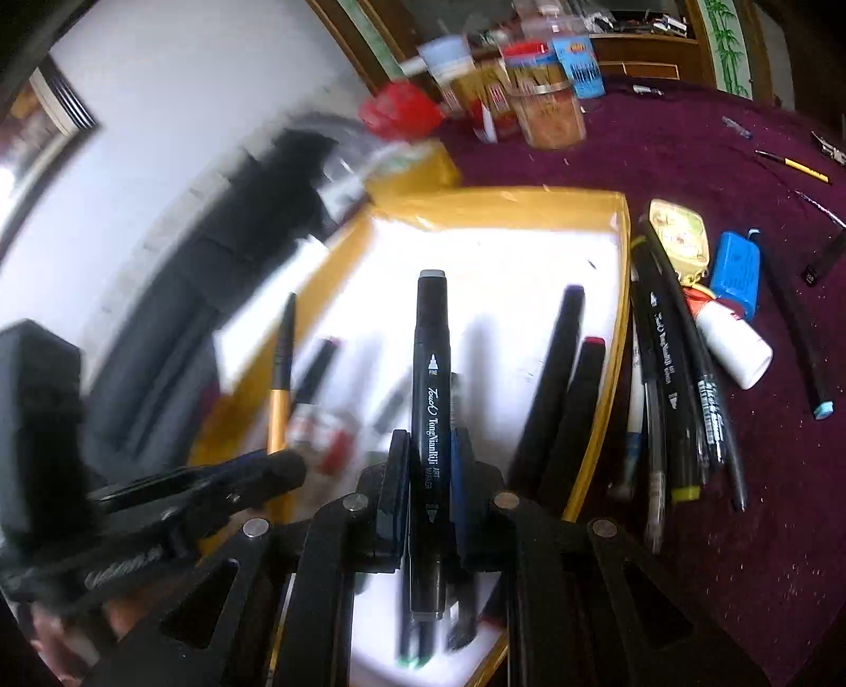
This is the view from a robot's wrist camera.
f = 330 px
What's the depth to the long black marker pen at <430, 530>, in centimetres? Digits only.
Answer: 9.8
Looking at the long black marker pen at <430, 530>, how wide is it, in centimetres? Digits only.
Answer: 1.3
